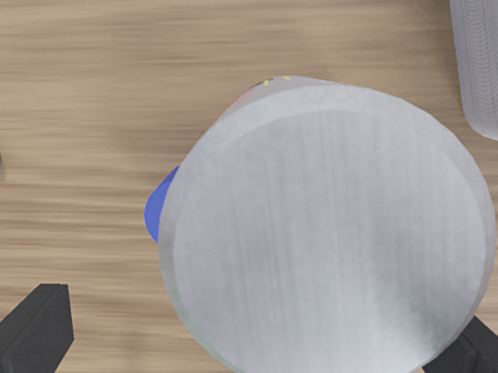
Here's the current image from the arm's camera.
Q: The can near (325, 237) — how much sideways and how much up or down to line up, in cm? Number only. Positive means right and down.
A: 2, -4
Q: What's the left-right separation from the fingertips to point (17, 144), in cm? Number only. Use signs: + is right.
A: -11
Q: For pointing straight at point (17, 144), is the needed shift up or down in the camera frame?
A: up
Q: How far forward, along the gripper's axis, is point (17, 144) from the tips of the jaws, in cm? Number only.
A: 9
